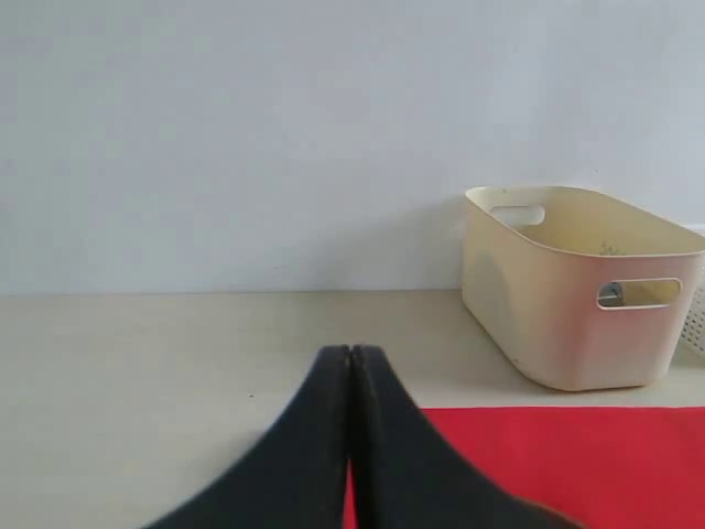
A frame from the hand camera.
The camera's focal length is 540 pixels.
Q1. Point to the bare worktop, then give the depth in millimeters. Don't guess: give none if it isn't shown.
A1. 133,364, 540 mm

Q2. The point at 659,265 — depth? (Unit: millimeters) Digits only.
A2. 463

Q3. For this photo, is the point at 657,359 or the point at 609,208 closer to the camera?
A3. point at 657,359

